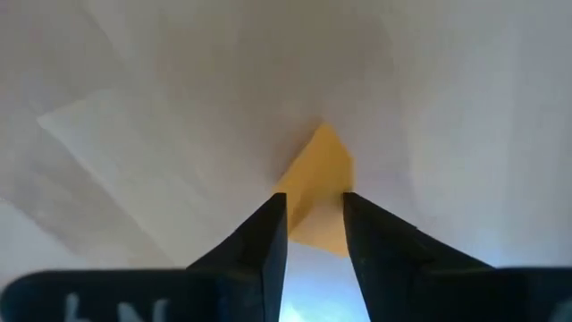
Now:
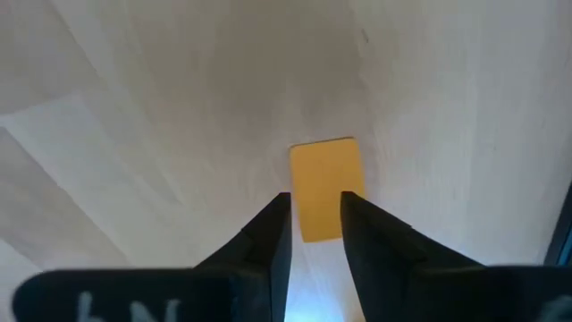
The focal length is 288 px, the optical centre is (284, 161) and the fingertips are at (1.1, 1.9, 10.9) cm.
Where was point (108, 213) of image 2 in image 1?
[141, 205]
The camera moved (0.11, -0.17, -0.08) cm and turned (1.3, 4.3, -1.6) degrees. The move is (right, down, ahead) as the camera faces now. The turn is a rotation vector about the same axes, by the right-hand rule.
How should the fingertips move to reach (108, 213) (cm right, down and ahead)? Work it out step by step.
Match in image 1: (141, 205)
Lens distortion: small
Corrected for the turn = (141, 205) rotated by (-1.3, -4.3, 1.6) degrees = (111, 209)
Shift in y = 209 - 213 = -4 px, too small to triangulate
Depth by eye: about 13.6 cm
Right of the camera = (x - centre x) * depth / focal length = (108 - 284) * 13.6 / 288 = -8.3 cm
Down from the camera = (y - centre y) * depth / focal length = (213 - 161) * 13.6 / 288 = 2.5 cm
From the fingertips = (right, down, depth) - fingertips = (-8.3, 2.5, 13.6) - (1.1, 1.9, 10.9) = (-9.4, 0.6, 2.7) cm
Between the fingers? no
